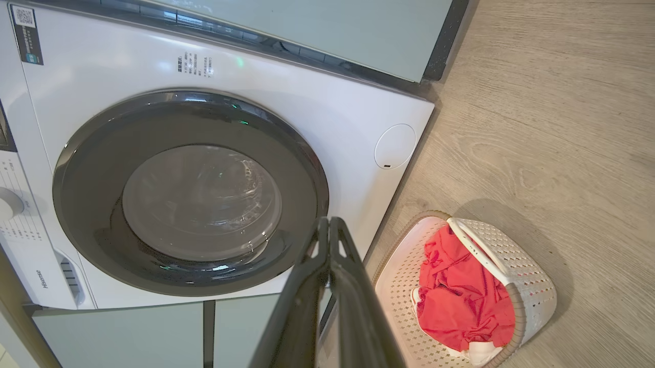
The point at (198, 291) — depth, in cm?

Maybe 58.9 centimeters.

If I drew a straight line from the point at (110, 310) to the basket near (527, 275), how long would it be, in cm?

It comes to 85.1 centimeters.

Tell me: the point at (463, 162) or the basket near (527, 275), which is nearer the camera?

The basket near (527, 275) is closest.

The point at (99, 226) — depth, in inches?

Maybe 17.6 inches.

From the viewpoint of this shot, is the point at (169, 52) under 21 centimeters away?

No.

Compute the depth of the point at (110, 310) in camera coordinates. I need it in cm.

It's roughly 59.2 centimeters from the lens.

